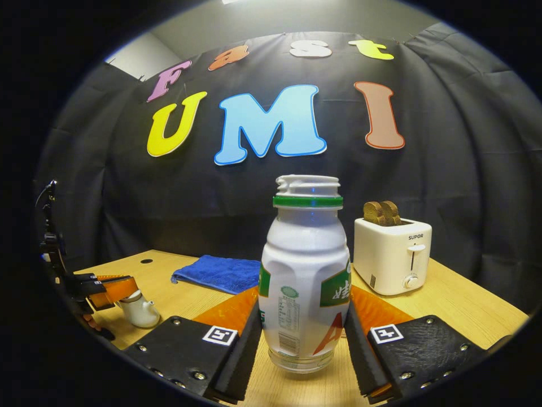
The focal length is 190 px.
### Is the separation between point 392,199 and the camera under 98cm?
Yes.

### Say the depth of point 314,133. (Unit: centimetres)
49.5

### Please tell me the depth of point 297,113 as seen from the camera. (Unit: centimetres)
50.4

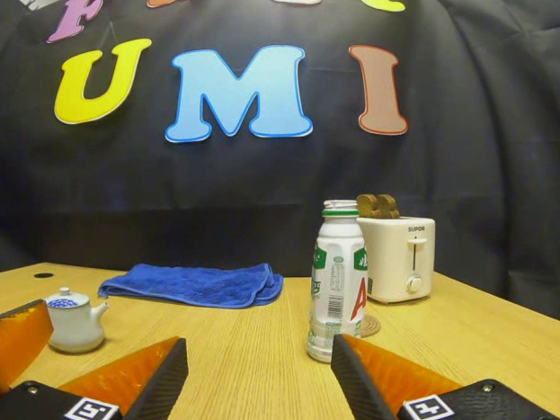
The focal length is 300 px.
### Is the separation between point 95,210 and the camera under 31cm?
No.

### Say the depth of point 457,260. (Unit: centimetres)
69.8

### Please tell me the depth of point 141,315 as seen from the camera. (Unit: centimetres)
39.7

